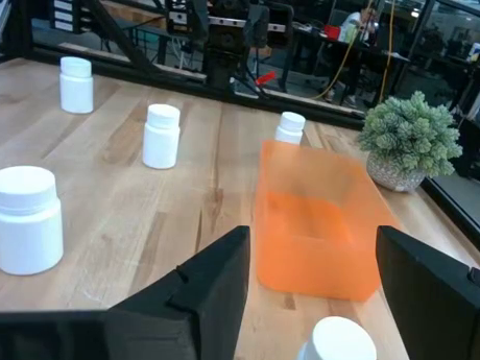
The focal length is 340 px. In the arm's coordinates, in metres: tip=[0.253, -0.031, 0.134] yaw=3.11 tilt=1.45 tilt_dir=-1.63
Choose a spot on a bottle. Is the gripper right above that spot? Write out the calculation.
Bottle: pixel (25, 205)
Going straight down, the gripper lands: below the image
Error right in the image: about -0.172 m
Error up in the image: about 0.106 m
Image right, in the arm's axes = (cos(yaw), sin(yaw)) = (cos(3.11), sin(3.11)) = (-1.000, 0.032)
Image up, in the arm's axes = (-sin(yaw), cos(yaw)) = (-0.032, -1.000)
Move = error right * image right + error up * image up = -0.172 * (-1.000, 0.032) + 0.106 * (-0.032, -1.000) = (0.169, -0.112) m
New position = tip + move = (0.253, -0.031) + (0.169, -0.112) = (0.422, -0.143) m
Length of the move = sqrt(0.169^2 + (-0.112)^2) = 0.203 m
Lined up (within 0.02 m)? 0.203 >= 0.02, so no
